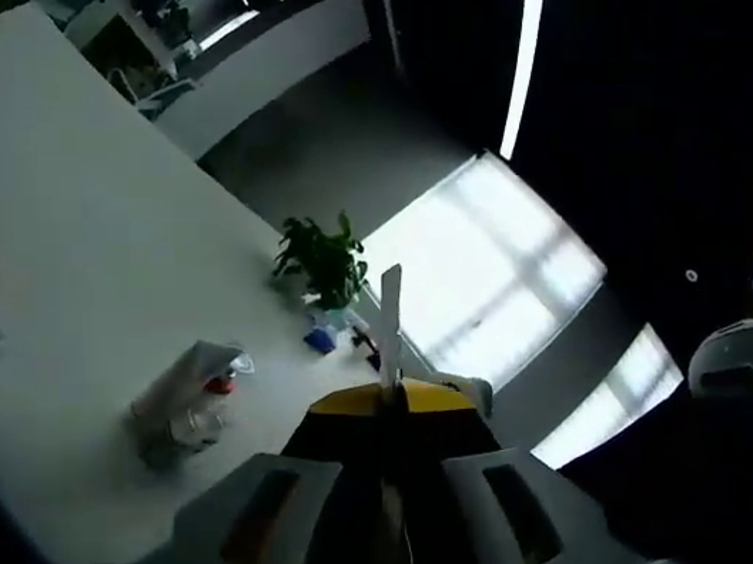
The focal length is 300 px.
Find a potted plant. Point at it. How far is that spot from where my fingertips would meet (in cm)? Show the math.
Where the fingertips would meet: pixel (379, 359), depth ≈ 12.4 cm
Potted plant: pixel (317, 257), depth ≈ 106.0 cm
Forward = object depth - fingertip depth = 106.0 - 12.4 = 93.6 cm
Right of the fingertips ≈ -24.0 cm
Down from the fingertips ≈ -0.3 cm
Total distance = √(forward² + right² + down²) = √(93.6² + (-24.0)² + (-0.3)²) = 96.6 cm
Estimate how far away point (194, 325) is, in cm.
46.4
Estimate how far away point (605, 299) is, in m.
2.154
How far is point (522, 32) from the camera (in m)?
1.335
